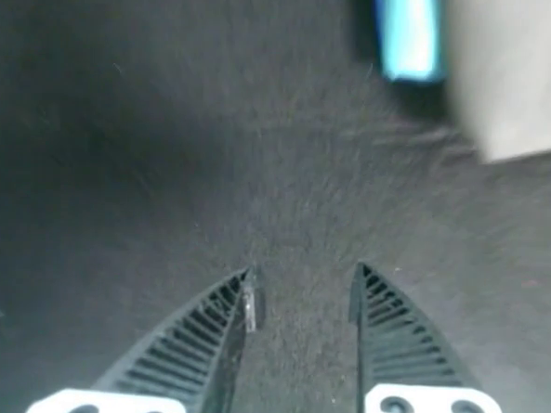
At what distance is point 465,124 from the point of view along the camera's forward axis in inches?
6.96

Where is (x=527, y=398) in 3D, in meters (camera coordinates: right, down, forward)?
(0.129, 0.099, 0.209)

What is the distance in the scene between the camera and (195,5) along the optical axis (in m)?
0.222

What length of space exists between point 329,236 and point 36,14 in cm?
19.1

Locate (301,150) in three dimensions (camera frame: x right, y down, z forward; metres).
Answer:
(0.014, -0.029, 0.217)

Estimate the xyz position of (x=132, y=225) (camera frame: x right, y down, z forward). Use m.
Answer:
(-0.073, 0.010, 0.218)

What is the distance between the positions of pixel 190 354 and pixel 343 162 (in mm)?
147

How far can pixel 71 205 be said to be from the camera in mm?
219

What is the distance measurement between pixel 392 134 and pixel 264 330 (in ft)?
0.399

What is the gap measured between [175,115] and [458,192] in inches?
5.99

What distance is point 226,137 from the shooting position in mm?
219

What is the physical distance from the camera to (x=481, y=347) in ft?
0.690

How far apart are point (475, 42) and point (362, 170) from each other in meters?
0.077

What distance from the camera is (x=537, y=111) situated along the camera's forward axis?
0.552ft

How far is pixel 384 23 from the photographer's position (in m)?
0.198

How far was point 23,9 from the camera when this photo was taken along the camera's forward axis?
8.85 inches

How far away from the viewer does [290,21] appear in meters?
0.220

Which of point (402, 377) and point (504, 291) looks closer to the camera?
point (402, 377)

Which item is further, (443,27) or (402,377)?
(443,27)

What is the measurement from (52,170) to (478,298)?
0.749 ft
